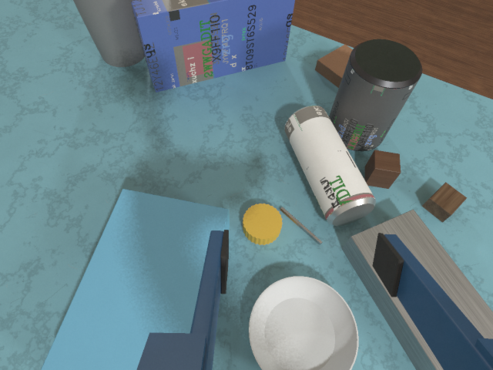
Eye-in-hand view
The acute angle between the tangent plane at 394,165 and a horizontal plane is 0 degrees.
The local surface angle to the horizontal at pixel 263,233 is 0 degrees.
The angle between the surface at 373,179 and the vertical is 0 degrees.
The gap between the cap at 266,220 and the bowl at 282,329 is 5 centimeters.
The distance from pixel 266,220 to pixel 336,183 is 8 centimeters.
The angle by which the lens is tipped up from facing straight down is 31 degrees.
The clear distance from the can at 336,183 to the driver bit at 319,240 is 2 centimeters.
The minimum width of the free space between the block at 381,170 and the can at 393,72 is 2 centimeters.
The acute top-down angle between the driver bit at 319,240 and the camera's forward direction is 48 degrees.
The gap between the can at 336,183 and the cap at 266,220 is 4 centimeters.
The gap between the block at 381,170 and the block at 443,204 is 4 centimeters.
